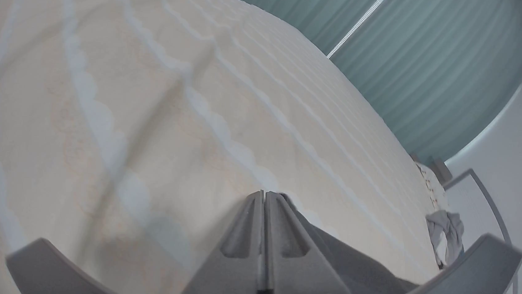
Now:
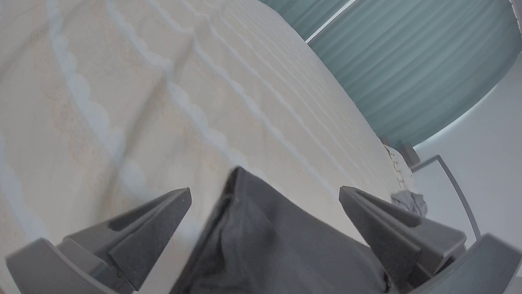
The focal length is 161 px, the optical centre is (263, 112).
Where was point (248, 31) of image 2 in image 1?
[271, 44]
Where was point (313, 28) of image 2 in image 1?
[334, 43]
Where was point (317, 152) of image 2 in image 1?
[353, 170]
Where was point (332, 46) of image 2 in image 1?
[354, 60]
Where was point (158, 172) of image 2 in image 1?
[166, 192]
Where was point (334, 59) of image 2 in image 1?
[357, 74]
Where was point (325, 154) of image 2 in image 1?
[360, 172]
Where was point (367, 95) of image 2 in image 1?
[393, 109]
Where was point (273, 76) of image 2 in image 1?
[300, 88]
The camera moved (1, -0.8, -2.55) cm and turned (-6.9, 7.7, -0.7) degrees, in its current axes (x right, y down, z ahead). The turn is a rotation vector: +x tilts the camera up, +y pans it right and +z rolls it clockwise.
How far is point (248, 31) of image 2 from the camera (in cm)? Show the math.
Match in image 1: (271, 44)
Lens distortion: too large to triangulate
Estimated depth ~ 37.6 cm
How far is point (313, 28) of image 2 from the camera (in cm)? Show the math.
Match in image 1: (334, 43)
Lens distortion: too large to triangulate
Estimated depth ~ 131.8 cm
